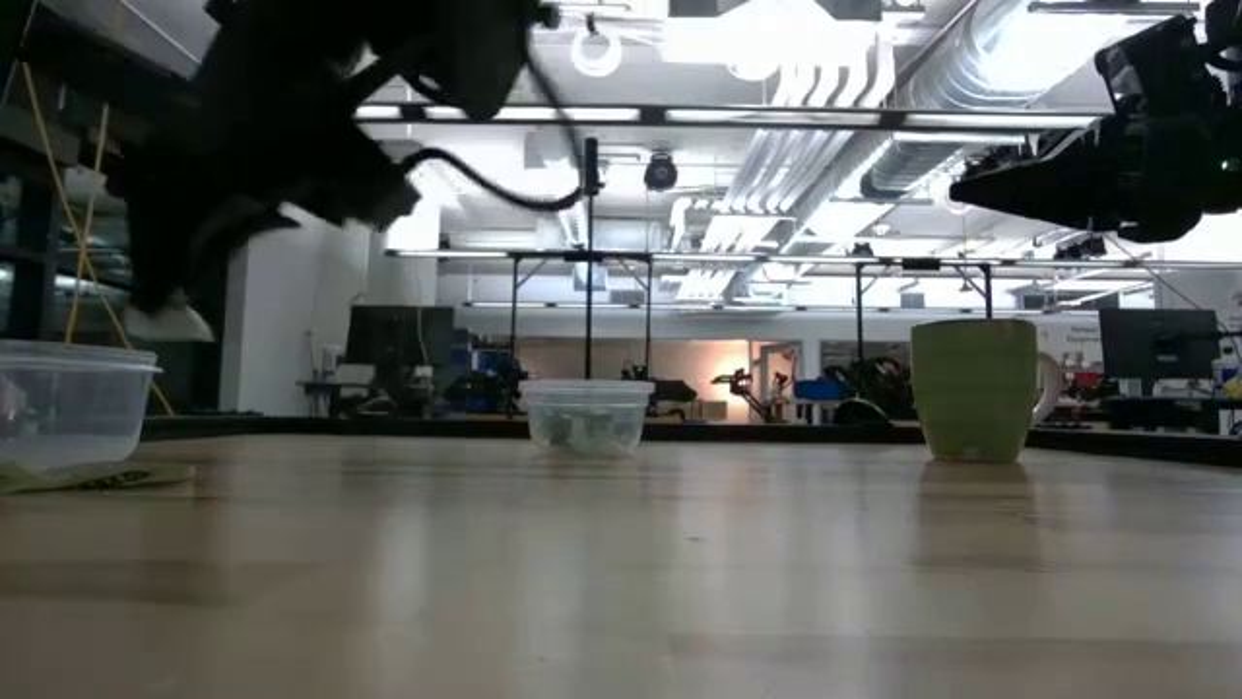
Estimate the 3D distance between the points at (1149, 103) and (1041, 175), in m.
0.062
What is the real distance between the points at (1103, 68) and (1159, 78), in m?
0.051
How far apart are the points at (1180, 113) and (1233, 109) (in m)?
0.027
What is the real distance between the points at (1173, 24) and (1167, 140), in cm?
8.6
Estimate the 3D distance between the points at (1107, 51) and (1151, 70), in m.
0.032
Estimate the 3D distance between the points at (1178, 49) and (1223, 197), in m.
0.089
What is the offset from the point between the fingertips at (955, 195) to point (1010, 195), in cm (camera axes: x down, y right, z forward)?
0.5, 2.4, -2.1
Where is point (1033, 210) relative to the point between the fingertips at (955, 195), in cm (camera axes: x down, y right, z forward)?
1.6, 3.6, -2.6
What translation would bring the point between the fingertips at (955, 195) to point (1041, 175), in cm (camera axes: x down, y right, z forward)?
-0.5, 3.7, -3.1
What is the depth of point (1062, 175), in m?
0.396
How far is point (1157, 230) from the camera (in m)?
0.325
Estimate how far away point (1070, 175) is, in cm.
39.4
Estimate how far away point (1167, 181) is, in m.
0.318
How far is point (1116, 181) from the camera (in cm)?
36.7
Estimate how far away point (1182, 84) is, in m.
0.344
